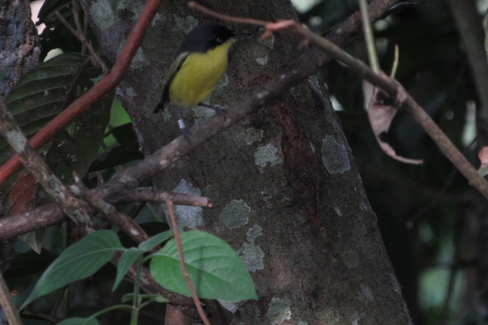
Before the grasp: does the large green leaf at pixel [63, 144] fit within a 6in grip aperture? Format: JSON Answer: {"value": true}
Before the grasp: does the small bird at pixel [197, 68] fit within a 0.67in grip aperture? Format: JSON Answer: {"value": false}
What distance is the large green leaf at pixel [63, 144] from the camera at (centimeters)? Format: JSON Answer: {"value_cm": 83.9}
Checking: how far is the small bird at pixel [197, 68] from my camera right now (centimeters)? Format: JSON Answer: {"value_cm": 86.1}
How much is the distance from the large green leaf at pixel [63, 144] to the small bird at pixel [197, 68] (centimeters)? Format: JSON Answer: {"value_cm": 12.4}
